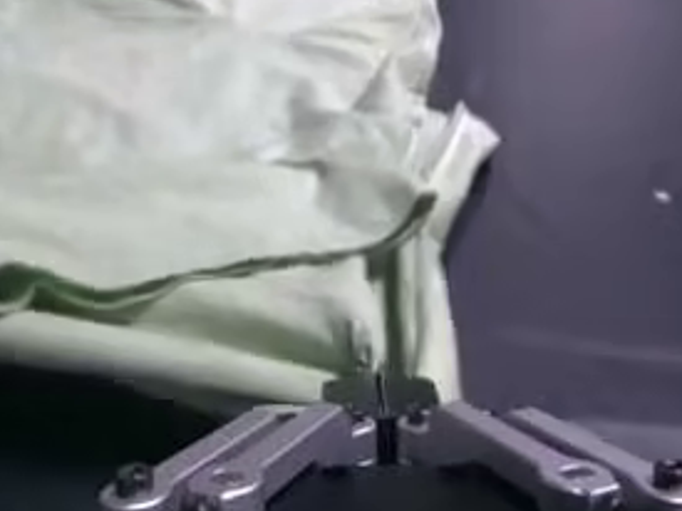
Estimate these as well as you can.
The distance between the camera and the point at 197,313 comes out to 26.0 cm.
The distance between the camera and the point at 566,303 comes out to 31.9 cm.
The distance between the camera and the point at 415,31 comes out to 43.5 cm.
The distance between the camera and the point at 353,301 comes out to 27.4 cm.
